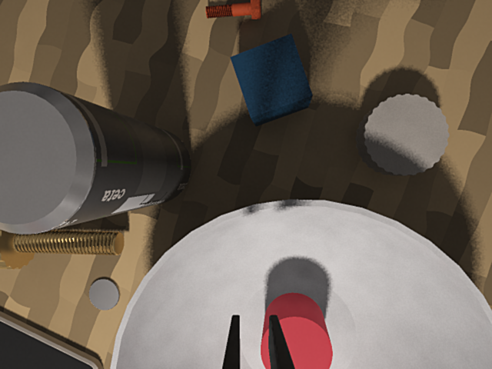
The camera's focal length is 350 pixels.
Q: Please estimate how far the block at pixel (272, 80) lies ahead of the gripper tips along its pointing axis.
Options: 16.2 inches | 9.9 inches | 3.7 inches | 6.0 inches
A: 3.7 inches
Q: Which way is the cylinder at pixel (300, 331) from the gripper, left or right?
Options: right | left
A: right
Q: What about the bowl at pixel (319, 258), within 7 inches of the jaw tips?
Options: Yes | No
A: Yes
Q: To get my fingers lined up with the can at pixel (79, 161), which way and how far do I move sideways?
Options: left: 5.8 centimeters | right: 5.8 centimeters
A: left: 5.8 centimeters
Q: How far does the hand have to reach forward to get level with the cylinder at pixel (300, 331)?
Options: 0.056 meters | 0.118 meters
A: 0.056 meters
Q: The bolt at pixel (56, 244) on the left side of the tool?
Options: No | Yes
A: Yes
